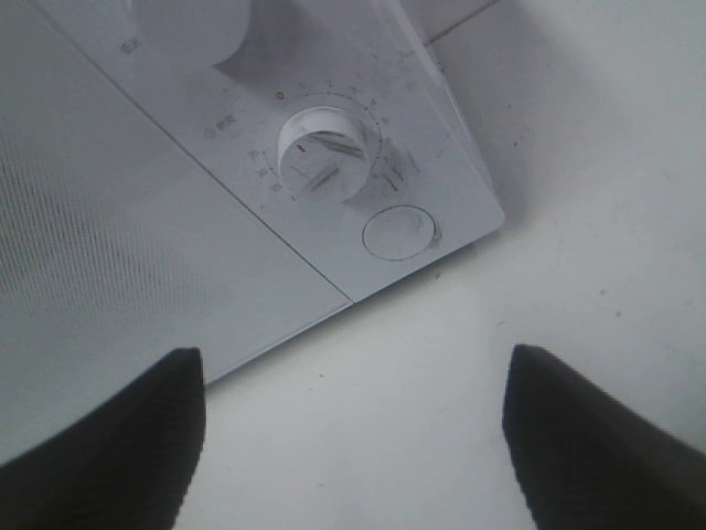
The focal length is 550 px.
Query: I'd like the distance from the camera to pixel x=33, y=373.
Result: approx. 30.5 centimetres
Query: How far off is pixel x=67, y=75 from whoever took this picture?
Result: approx. 20.1 centimetres
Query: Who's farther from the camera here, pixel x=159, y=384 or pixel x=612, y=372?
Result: pixel x=612, y=372
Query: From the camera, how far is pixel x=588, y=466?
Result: approx. 8.5 centimetres
